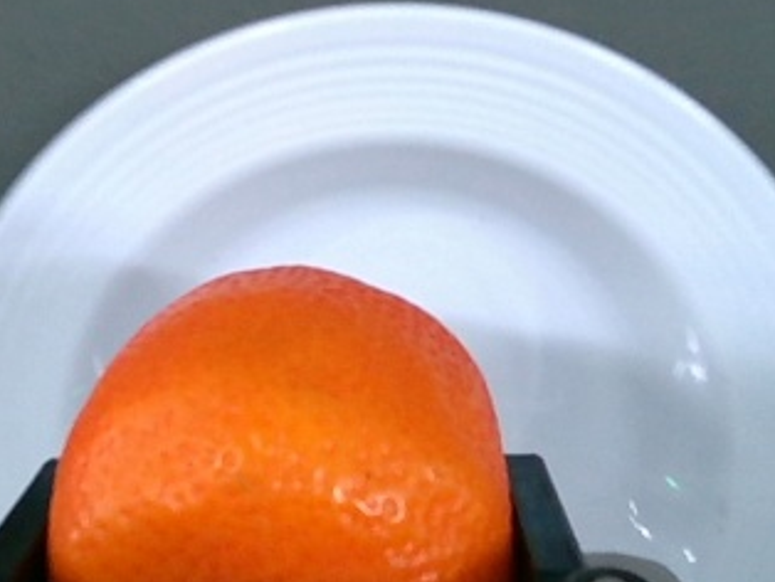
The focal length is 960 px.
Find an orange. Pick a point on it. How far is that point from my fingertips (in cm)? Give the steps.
Where the fingertips would meet: pixel (297, 539), depth ≈ 16.4 cm
Orange: pixel (280, 514), depth ≈ 11.6 cm
Forward = object depth − fingertip depth = 11.6 − 16.4 = -4.8 cm
Right of the fingertips ≈ 0.1 cm
Down from the fingertips ≈ -2.1 cm
Straight-line distance = √(forward² + right² + down²) = √((-4.8)² + 0.1² + (-2.1)²) = 5.2 cm
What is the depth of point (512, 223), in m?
0.237
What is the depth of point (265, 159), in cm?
22.5
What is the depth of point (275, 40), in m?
0.215
